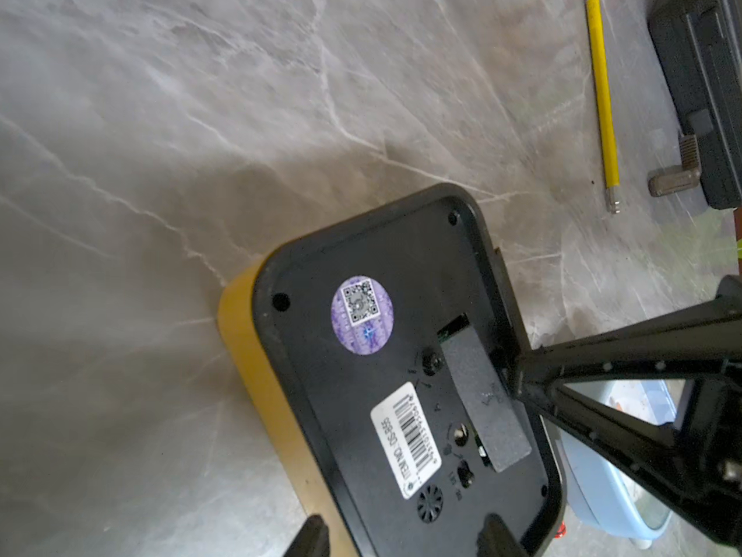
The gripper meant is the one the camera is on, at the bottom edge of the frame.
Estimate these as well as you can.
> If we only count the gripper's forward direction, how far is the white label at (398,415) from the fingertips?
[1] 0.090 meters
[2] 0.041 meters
[2]
